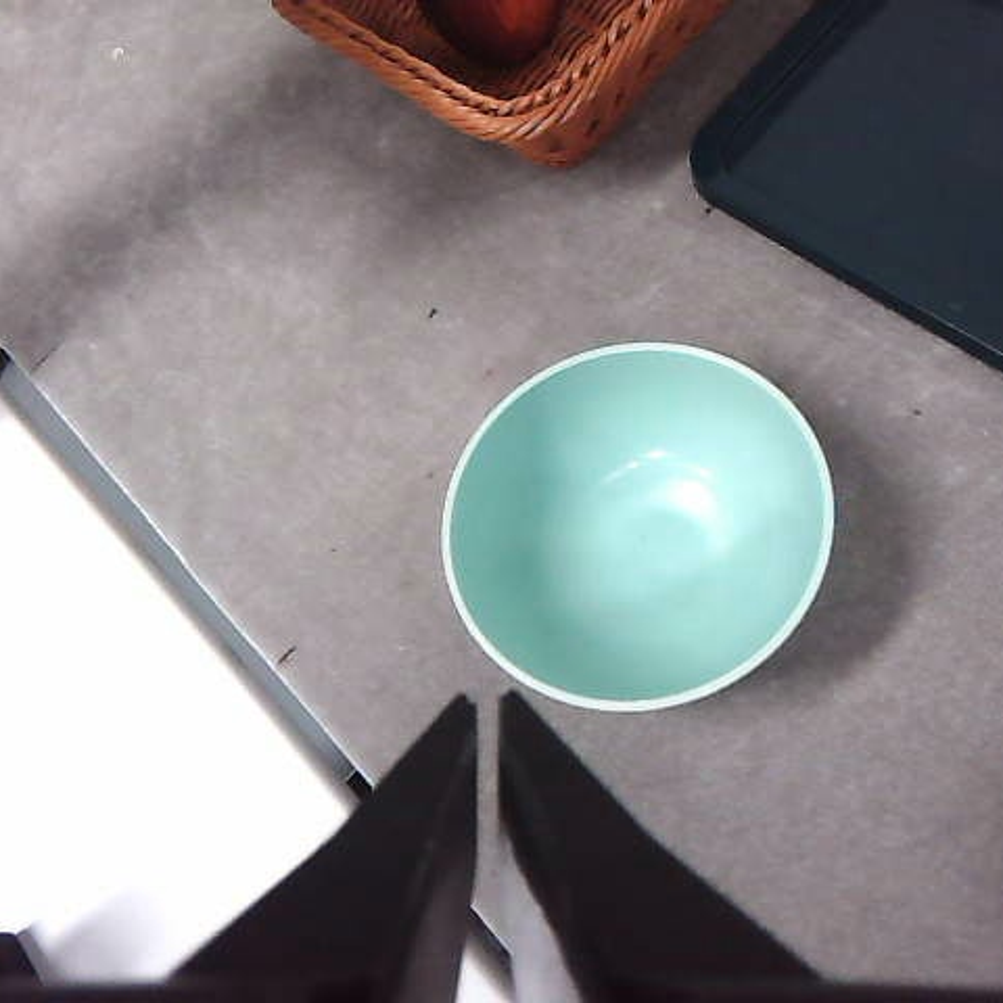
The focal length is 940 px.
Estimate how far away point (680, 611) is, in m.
0.328
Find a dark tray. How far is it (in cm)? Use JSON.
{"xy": [932, 147], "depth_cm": 35.7}
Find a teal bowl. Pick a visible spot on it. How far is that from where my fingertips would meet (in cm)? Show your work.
Where the fingertips would meet: at (489, 724), depth ≈ 12.3 cm
Teal bowl: at (640, 510), depth ≈ 34.7 cm
Forward = object depth - fingertip depth = 34.7 - 12.3 = 22.4 cm
Right of the fingertips ≈ 5.7 cm
Down from the fingertips ≈ -2.5 cm
Total distance = sqrt(forward^2 + right^2 + down^2) = sqrt(22.4^2 + 5.7^2 + (-2.5)^2) = 23.2 cm
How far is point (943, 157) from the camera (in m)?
0.354
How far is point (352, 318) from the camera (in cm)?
42.4
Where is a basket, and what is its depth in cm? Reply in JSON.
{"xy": [552, 109], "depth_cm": 35.0}
